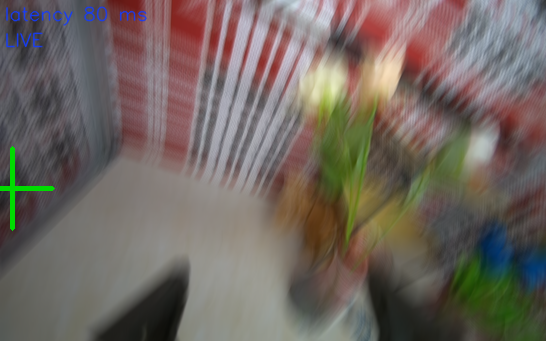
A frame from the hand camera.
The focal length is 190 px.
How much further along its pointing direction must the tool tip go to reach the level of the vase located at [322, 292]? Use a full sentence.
Along where the gripper points, the separation between its tips and the vase located at [322, 292] is 6.3 in.
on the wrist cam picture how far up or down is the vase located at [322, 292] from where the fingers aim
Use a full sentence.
Seen from the wrist camera, the vase located at [322, 292] sits off the gripper axis vertically, at 10.5 in down.
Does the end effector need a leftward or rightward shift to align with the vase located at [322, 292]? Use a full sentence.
Relative to my fingers, the vase located at [322, 292] is on my right.
